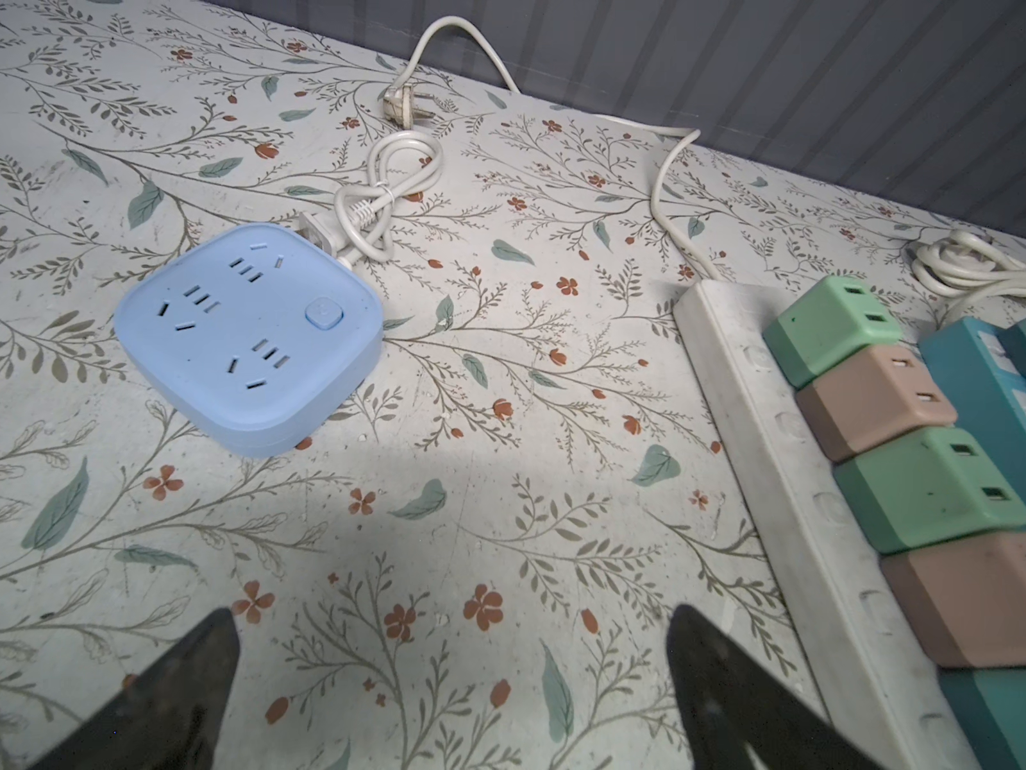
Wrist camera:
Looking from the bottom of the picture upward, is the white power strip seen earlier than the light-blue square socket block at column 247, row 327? yes
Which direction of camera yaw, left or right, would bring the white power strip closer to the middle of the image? right
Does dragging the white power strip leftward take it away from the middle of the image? no
